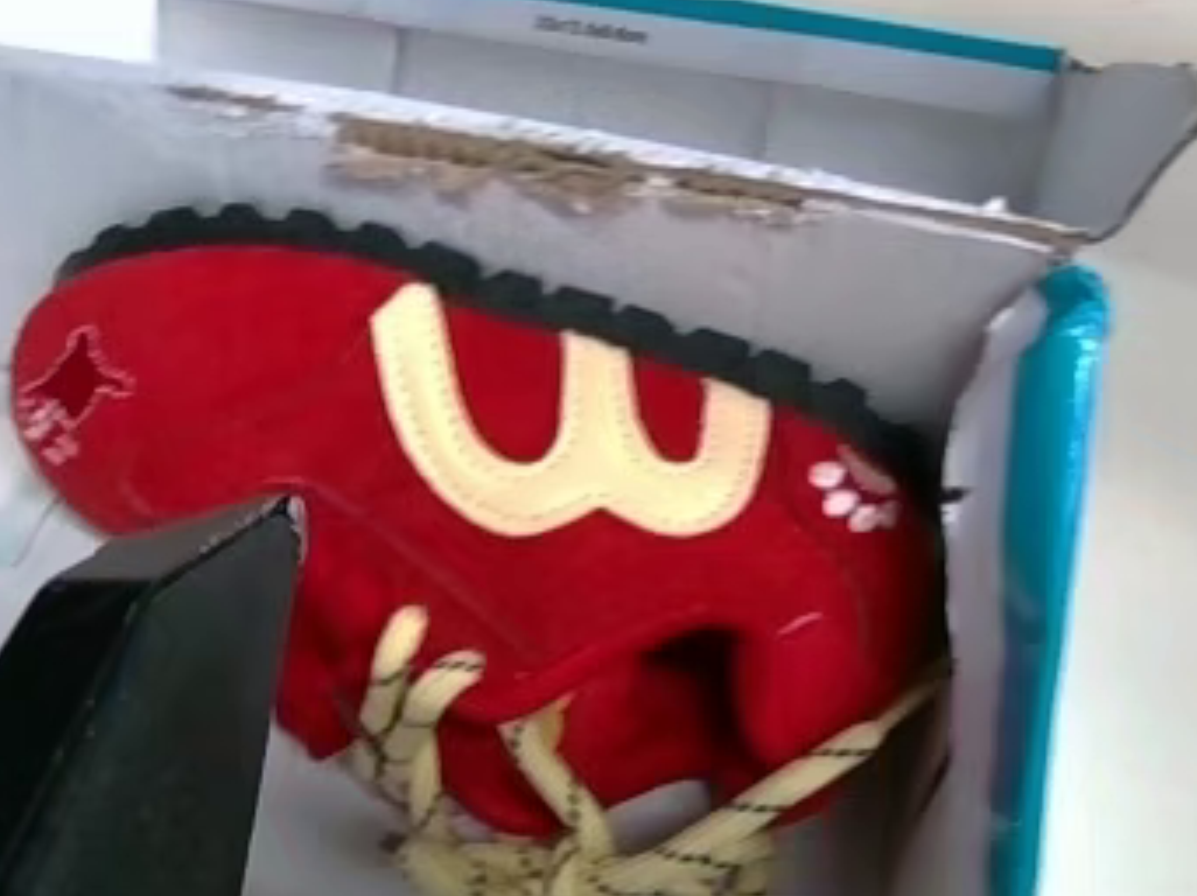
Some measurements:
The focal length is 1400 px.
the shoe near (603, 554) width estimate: 7.5 cm.
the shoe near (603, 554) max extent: 13.4 cm.
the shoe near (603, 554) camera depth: 18.8 cm.
